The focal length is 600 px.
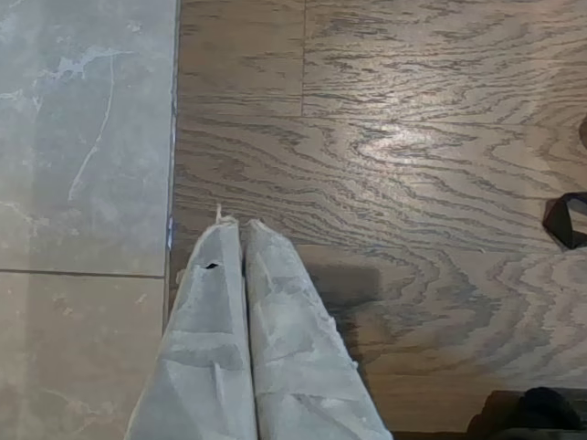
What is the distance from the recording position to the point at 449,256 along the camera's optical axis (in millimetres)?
631

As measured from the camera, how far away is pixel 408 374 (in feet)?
2.02

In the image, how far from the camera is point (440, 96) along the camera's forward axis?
643 millimetres

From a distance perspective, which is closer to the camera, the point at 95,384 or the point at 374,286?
the point at 95,384

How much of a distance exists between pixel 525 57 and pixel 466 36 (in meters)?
0.06

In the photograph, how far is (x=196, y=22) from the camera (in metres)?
0.61

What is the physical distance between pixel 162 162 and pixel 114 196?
0.197ft

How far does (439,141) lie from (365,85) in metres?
0.10

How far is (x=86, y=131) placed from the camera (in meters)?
0.58

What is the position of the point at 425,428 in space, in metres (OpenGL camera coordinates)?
(0.135, -0.215, -0.615)

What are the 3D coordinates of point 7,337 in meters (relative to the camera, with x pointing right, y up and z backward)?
(-0.289, -0.119, -0.550)

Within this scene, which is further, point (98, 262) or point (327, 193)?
point (327, 193)

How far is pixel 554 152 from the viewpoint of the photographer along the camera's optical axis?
655mm

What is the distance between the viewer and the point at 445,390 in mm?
620

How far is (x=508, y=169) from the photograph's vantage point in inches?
25.46

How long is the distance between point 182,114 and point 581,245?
0.43m

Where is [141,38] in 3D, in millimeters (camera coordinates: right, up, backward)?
(-156, 187, -603)

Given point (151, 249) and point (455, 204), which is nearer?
point (151, 249)

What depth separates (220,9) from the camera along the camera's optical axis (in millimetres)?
618

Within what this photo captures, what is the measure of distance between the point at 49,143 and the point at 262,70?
0.23 m

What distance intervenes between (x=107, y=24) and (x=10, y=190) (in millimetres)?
199
